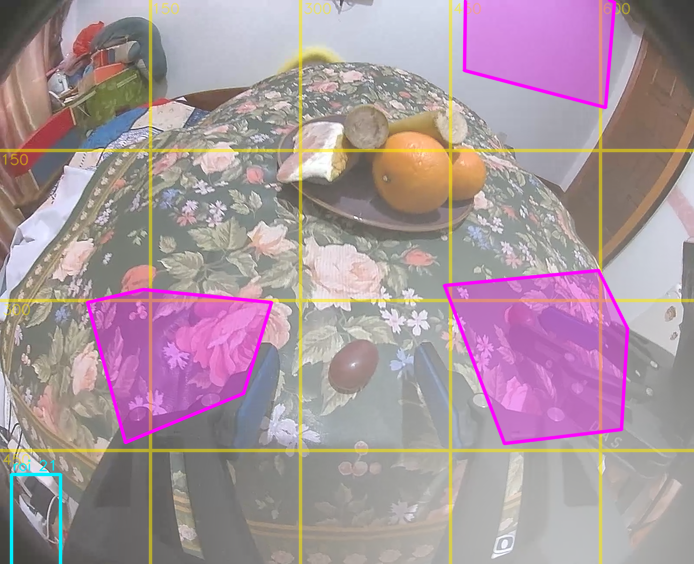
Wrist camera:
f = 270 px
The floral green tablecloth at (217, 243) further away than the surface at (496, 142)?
nope
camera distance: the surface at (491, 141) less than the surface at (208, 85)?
yep
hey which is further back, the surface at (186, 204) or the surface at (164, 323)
surface at (186, 204)
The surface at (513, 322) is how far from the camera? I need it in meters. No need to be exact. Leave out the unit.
0.16
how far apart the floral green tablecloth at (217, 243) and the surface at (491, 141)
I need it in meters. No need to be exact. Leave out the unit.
0.58
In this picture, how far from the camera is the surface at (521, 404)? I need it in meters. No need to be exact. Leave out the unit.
0.12
